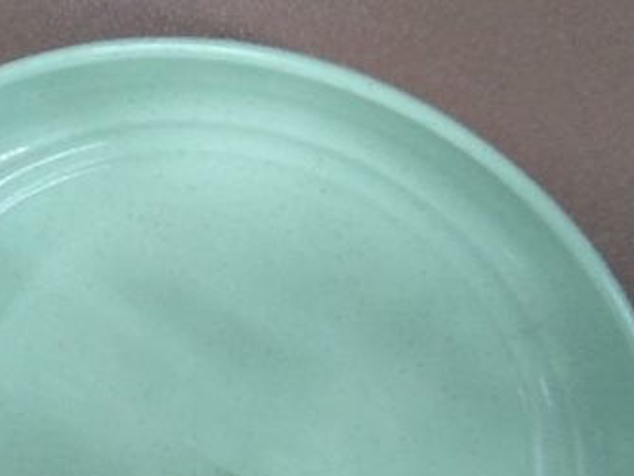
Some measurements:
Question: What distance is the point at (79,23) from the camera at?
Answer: 156mm.

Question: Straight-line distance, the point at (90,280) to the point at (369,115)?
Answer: 71mm.

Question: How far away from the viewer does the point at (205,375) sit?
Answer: 164mm.

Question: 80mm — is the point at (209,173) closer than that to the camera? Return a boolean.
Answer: False

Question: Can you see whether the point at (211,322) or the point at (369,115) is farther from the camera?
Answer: The point at (211,322).

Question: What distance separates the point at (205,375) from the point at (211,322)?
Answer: 13mm.

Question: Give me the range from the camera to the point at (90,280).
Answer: 160mm.

